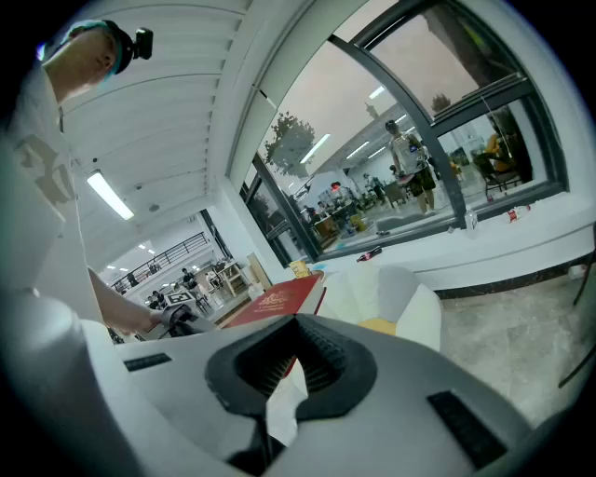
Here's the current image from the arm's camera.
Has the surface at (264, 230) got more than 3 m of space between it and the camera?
nope
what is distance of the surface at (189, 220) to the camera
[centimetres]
560.4
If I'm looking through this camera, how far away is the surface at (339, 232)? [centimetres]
195.1
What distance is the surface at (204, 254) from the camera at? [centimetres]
573.2
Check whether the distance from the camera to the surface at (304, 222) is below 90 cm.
nope
